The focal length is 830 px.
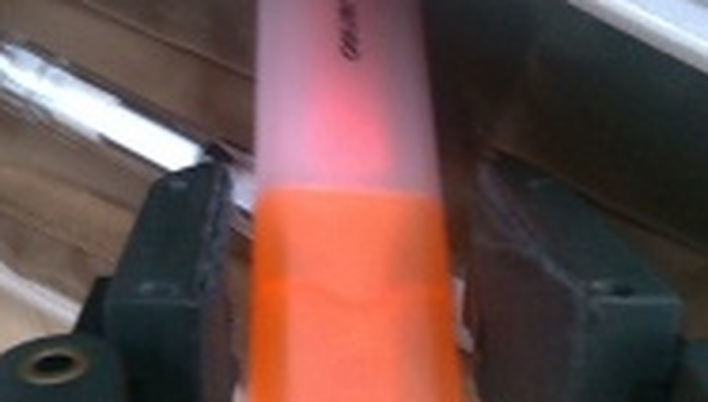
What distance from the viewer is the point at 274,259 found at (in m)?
0.084

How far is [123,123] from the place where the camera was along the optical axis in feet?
0.403

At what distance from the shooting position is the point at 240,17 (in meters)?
0.139

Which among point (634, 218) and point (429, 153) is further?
point (634, 218)

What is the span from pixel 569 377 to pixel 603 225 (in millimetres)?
18

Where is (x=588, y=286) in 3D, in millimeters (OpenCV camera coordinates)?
(20, 7, 72)

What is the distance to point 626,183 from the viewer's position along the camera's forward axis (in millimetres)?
140

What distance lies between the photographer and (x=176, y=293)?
0.068m

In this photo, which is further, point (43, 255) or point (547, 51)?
point (547, 51)

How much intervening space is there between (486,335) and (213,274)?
3.1 cm

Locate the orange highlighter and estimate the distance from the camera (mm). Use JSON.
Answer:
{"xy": [354, 297], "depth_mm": 82}

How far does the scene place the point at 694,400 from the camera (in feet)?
0.221

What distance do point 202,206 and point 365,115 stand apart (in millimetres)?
22

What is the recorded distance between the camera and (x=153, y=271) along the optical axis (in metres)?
0.072

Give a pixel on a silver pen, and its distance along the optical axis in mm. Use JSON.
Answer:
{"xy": [47, 96], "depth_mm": 123}

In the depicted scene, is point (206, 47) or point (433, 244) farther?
point (206, 47)

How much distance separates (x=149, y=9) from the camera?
0.137 meters

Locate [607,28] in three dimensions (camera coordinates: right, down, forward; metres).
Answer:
(0.044, -0.030, 0.148)

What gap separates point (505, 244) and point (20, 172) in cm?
7.9
